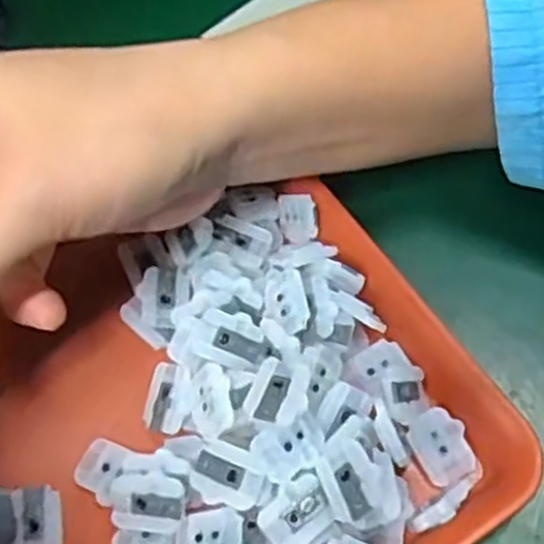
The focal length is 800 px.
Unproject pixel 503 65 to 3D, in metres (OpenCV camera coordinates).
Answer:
(0.071, -0.064, 0.243)

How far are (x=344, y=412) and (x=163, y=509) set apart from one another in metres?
0.060

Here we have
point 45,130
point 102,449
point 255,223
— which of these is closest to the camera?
point 45,130

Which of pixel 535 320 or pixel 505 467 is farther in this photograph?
pixel 535 320

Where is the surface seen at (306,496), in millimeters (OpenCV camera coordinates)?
(10, 64, 233)

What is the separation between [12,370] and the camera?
26.7 centimetres

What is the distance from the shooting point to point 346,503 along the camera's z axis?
225 millimetres

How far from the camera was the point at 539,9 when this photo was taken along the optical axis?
0.239 m

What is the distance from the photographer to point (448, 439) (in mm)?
248

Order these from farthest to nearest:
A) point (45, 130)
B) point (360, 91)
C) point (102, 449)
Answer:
1. point (102, 449)
2. point (360, 91)
3. point (45, 130)

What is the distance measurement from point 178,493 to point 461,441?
0.287 feet

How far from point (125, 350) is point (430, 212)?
0.398 feet

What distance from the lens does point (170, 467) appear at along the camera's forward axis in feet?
0.783

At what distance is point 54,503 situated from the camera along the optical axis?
0.809ft

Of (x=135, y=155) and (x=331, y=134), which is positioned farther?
(x=331, y=134)

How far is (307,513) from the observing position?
0.231 metres

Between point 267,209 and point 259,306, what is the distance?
0.131 ft

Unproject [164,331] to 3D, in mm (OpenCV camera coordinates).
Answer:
(-36, 20, 267)

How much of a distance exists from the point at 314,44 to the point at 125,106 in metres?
0.059

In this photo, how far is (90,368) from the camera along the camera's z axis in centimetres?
27.5

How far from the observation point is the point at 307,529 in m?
0.229

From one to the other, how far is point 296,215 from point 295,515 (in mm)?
101

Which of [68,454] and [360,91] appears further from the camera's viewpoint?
[68,454]
